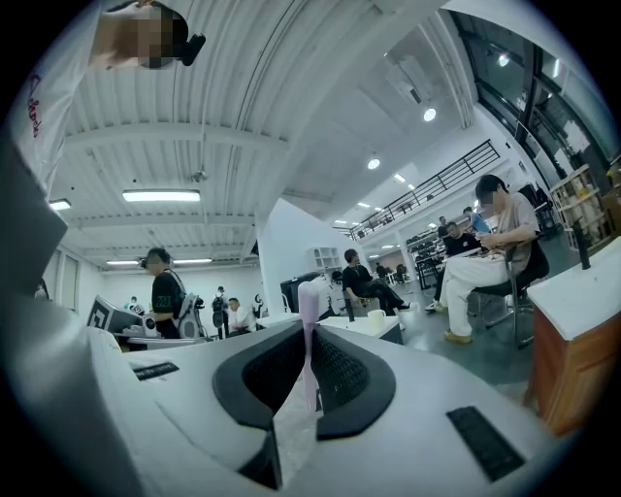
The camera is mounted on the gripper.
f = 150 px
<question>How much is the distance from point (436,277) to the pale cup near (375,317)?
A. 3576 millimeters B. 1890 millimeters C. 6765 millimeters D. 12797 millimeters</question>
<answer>A</answer>
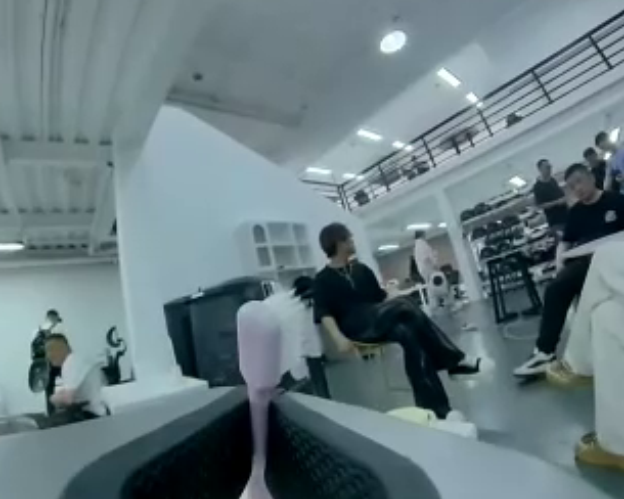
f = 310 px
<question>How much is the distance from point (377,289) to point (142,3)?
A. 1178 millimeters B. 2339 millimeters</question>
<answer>B</answer>
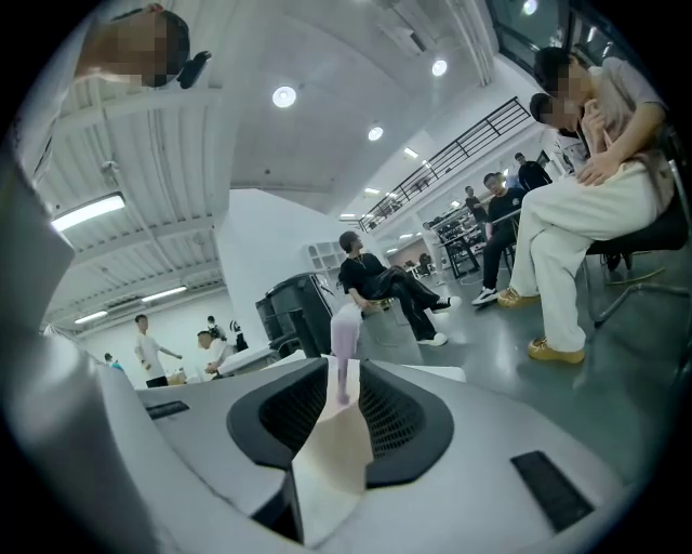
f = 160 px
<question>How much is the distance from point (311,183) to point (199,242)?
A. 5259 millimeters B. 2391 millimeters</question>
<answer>A</answer>
